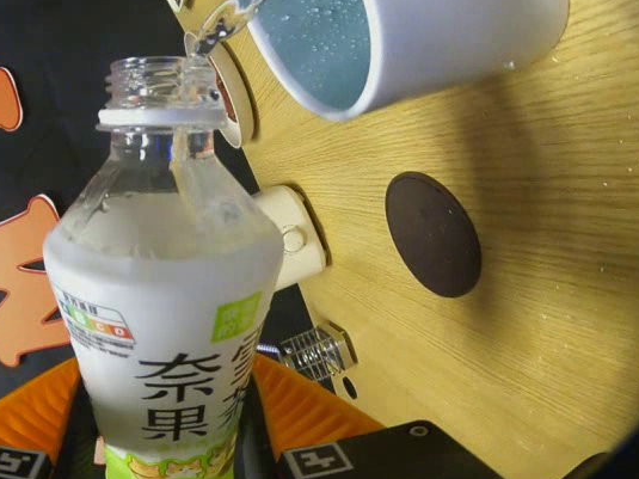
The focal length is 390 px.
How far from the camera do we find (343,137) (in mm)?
327

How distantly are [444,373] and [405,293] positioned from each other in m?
0.114

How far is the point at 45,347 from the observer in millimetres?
634

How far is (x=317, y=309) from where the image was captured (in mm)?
694

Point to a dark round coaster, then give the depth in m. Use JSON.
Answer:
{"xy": [432, 234], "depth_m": 0.289}

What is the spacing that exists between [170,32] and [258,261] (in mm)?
736

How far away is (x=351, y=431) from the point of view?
9.9 centimetres

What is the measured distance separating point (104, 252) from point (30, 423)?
66 mm

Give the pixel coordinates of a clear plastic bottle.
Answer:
(164, 272)

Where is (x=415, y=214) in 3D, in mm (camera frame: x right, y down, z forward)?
(74, -19, 293)

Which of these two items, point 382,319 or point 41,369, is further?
point 41,369

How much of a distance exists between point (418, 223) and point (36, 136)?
0.680 metres

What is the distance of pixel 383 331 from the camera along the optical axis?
18.81 inches

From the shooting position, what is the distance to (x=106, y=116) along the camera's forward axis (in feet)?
0.240

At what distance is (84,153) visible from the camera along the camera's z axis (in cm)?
59.8

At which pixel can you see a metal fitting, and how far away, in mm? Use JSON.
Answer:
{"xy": [319, 350], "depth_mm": 576}

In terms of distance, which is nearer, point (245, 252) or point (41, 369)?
point (245, 252)

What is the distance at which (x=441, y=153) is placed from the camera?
0.235 m

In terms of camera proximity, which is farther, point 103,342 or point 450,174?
point 450,174

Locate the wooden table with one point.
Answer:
[588,249]

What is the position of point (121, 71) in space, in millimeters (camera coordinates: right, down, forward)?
(-43, -44, 73)
